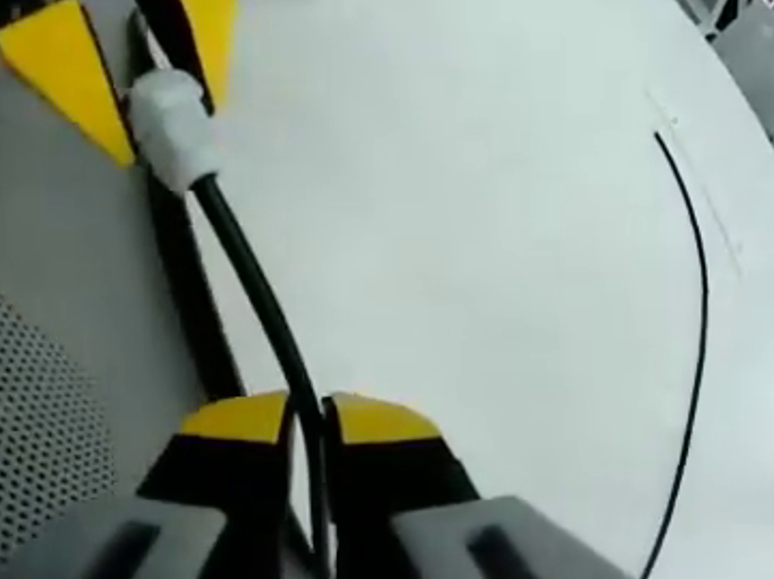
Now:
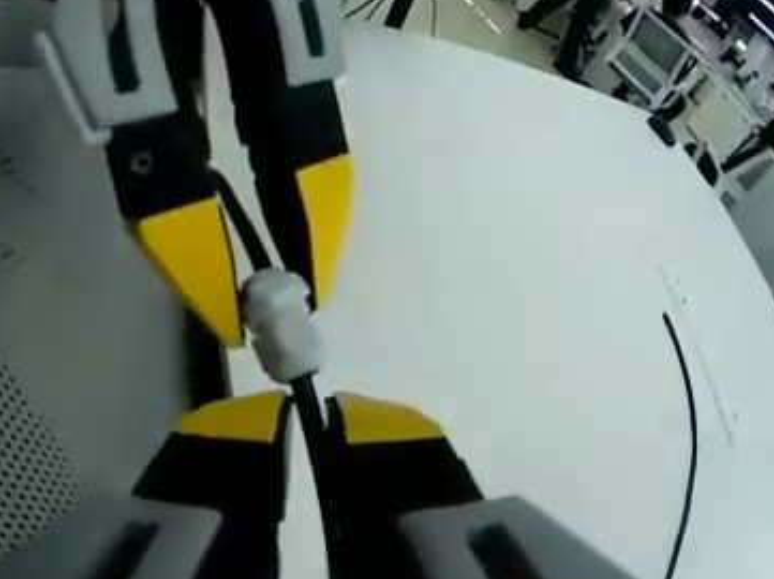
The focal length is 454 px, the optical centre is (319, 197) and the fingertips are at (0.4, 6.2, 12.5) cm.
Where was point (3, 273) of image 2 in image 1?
out of view
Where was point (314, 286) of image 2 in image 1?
[206, 83]
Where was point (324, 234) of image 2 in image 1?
[207, 23]
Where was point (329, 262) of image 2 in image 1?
[218, 54]
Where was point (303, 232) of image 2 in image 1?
[182, 23]
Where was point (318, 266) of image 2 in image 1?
[205, 59]
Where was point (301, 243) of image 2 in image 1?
[183, 36]
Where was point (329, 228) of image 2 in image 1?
[211, 16]
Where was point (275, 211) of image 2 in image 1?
[152, 8]
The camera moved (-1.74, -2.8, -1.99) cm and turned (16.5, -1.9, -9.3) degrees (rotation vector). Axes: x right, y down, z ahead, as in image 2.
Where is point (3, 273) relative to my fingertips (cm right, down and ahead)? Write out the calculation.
Match in image 1: out of view, so can't triangulate
Depth by eye ~ 23.9 cm
Right of the camera ~ -20.4 cm
Down from the camera ~ 4.9 cm
Offset = (right, down, depth) - fingertips = (-20.4, 4.9, 23.9) - (0.4, 6.2, 12.5) = (-20.8, -1.3, 11.4) cm
Is that point where the fingertips would close? no
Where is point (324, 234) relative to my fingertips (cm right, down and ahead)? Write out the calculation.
Match in image 1: (207, 23)
Lens distortion: too large to triangulate
Depth by eye ~ 13.2 cm
Right of the camera = (x - centre x) * depth / focal length = (324 - 319) * 13.2 / 454 = 0.1 cm
Down from the camera = (y - centre y) * depth / focal length = (234 - 197) * 13.2 / 454 = 1.1 cm
Offset = (right, down, depth) - fingertips = (0.1, 1.1, 13.2) - (0.4, 6.2, 12.5) = (-0.3, -5.1, 0.7) cm
Is that point where the fingertips would close? no
